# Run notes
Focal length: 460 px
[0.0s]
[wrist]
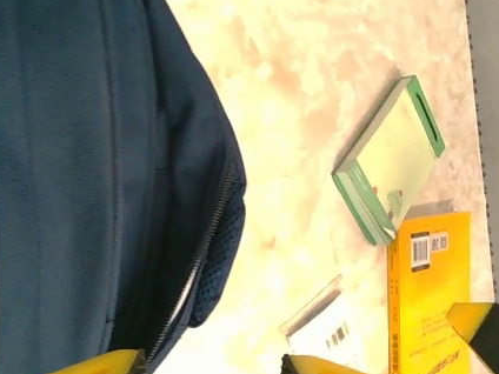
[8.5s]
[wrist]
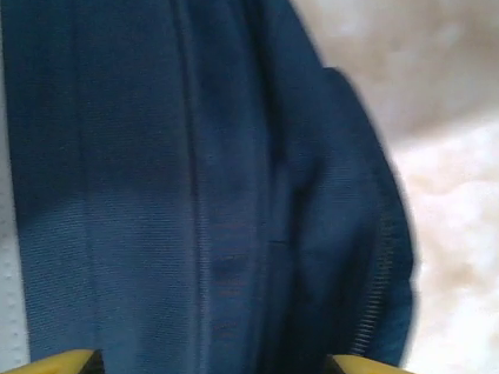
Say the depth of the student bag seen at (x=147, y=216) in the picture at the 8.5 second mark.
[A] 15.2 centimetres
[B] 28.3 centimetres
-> A
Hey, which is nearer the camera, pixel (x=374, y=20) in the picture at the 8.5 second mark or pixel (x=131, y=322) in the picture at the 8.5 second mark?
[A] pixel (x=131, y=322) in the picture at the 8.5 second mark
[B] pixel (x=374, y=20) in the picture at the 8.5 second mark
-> A
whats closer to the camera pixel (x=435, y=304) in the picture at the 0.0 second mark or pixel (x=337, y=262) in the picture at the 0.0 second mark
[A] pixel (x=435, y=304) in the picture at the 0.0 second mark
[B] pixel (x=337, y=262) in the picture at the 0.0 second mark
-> B
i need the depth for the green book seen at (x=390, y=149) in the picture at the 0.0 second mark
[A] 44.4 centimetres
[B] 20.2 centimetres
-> A
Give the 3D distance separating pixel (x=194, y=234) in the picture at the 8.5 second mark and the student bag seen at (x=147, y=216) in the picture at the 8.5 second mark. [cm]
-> 1.7 centimetres.
